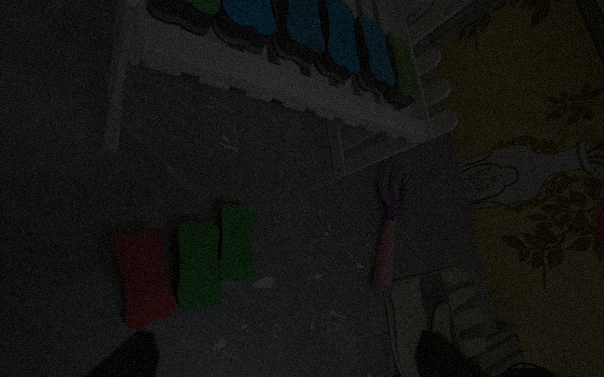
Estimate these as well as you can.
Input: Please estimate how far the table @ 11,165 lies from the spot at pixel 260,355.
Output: Approximately 266 mm.
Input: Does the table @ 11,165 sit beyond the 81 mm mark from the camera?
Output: Yes.
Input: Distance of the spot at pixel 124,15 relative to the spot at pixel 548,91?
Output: 822 mm or so.
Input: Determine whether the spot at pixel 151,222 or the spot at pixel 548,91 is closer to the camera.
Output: The spot at pixel 151,222 is in front.
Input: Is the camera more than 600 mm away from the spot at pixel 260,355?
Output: No.
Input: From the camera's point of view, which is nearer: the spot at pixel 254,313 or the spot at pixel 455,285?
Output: The spot at pixel 254,313 is nearer the lens.
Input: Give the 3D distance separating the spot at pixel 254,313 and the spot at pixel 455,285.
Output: ~412 mm
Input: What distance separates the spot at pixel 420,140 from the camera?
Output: 310 mm.
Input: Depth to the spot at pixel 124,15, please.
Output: It's about 121 mm away.
